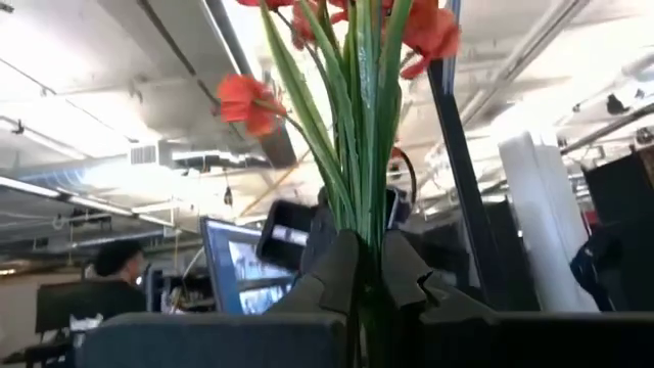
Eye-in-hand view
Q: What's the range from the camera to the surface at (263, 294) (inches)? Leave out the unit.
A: 46.6
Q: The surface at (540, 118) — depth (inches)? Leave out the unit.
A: 151.9
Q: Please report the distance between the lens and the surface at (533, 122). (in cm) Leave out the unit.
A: 383.4
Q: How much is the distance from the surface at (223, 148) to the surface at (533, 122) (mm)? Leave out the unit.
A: 3633
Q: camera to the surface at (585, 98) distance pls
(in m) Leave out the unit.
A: 3.938
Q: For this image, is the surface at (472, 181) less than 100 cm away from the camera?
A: Yes
